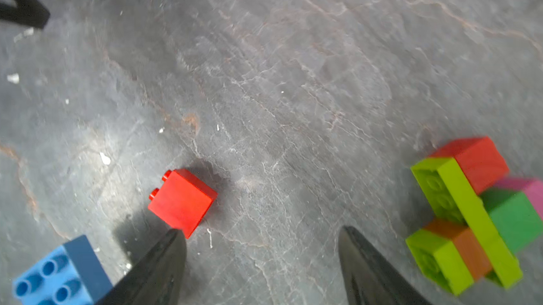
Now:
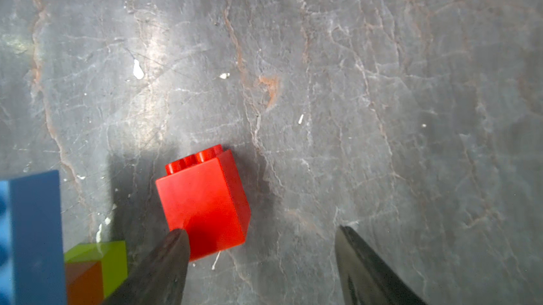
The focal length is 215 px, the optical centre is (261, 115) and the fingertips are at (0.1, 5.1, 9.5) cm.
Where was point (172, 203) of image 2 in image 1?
[164, 212]
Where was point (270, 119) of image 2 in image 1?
[200, 138]
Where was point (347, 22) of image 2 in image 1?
[215, 63]
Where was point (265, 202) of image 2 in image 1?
[222, 185]
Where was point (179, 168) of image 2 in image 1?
[156, 191]
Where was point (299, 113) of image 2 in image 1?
[215, 125]
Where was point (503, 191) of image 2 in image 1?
[337, 100]
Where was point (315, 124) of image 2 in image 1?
[227, 125]
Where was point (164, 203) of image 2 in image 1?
[159, 215]
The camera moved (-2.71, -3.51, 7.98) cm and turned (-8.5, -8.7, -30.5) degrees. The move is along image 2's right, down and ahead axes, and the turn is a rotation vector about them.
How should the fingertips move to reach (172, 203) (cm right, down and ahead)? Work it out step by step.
In image 1: (164, 212)
Lens distortion: small
Corrected for the turn = (164, 212) rotated by (8.5, 8.7, 30.5) degrees = (179, 125)
Parallax in y = 125 - 203 = -78 px
Pixels from centre = 125 - 115 = 10 px
Depth = (focal length · move down - pixels from centre · move ahead) / parallax = (215 · (-3.51) - 10 · 7.98) / (-78) = (-754.65 - 79.8) / (-78) = -834.45 / (-78) = 10.7 cm
Right of the camera ≈ -4.4 cm
Down from the camera ≈ 4.1 cm
From the fingertips = (right, down, depth) - fingertips = (-4.4, 4.1, 10.7) - (0.1, 5.1, 9.5) = (-4.5, -1.0, 1.2) cm
Between the fingers? maybe
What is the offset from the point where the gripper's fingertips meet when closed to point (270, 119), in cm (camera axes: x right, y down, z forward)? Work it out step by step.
In image 1: (200, 138)
Lens distortion: small
Corrected for the turn = (200, 138) rotated by (8.5, 8.7, 30.5) degrees = (238, 82)
Parallax in y = 82 - 119 = -37 px
Pixels from centre = 82 - 115 = -33 px
Depth = (focal length · move down - pixels from centre · move ahead) / parallax = (215 · (-3.51) - (-33) · 7.98) / (-37) = (-754.65 - (-263.34)) / (-37) = -491.31 / (-37) = 13.3 cm
Right of the camera = (x - centre x) · depth / focal length = (270 - 261) · 13.3 / 215 = 0.6 cm
Down from the camera = (y - centre y) · depth / focal length = (119 - 115) · 13.3 / 215 = 0.2 cm
From the fingertips = (right, down, depth) - fingertips = (0.6, 0.2, 13.3) - (0.1, 5.1, 9.5) = (0.5, -4.9, 3.8) cm
Between the fingers? no
